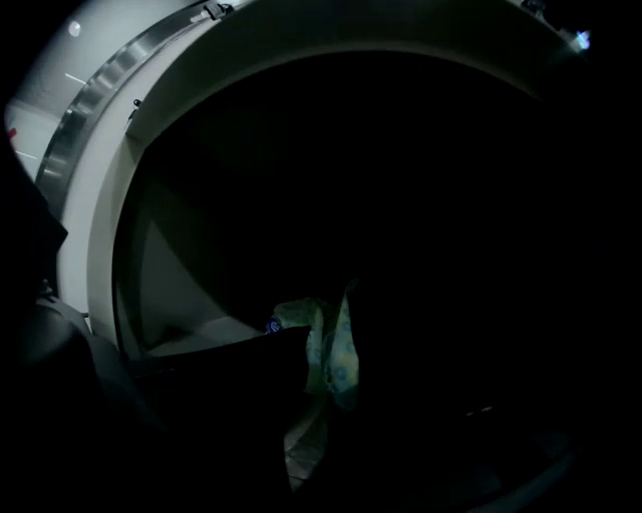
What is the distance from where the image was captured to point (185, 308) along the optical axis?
16.2 centimetres

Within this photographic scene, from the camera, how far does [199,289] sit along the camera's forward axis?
7.25 inches

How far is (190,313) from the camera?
17.0 centimetres

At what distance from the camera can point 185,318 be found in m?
0.16

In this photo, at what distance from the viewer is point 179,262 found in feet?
0.49

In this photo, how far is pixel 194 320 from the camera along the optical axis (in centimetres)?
17.7

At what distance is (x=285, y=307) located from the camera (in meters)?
0.14
